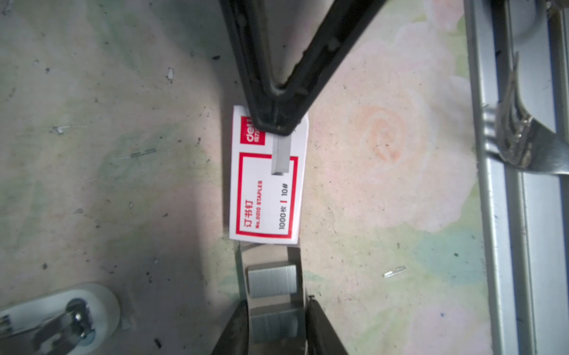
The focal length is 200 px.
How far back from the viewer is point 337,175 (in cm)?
9.9

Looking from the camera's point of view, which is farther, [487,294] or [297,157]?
[487,294]

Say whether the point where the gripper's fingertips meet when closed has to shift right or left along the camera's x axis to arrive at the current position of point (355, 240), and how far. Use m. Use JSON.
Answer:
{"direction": "right", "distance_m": 0.040}

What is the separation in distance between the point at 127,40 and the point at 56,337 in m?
0.122

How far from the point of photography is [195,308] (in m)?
0.097

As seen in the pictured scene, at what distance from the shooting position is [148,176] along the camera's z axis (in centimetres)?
9.6

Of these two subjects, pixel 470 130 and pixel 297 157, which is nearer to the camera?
pixel 297 157

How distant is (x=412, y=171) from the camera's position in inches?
3.98

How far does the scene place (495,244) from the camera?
0.338ft

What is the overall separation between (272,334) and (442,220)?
0.098 m

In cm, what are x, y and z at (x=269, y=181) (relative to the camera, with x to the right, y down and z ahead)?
(-0.3, -0.5, 8.4)

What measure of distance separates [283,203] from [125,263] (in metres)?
0.081

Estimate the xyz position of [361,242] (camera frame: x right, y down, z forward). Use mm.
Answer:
(43, 23, 100)

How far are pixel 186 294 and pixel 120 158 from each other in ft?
0.225

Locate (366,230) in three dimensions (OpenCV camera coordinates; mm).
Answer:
(45, 17, 100)

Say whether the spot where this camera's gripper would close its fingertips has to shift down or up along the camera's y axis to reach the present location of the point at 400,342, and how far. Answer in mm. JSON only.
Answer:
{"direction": "down", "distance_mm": 20}

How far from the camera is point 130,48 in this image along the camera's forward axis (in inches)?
3.74

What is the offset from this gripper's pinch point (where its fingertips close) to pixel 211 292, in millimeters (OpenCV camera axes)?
(-31, -6, 3)

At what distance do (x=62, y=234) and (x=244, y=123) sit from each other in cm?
10.0

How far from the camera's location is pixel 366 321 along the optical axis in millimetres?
101

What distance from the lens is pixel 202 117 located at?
0.097 m

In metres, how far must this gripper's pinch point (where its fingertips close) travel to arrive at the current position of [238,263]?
0.027

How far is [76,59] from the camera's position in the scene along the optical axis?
0.309 feet

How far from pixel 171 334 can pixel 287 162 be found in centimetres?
9.5
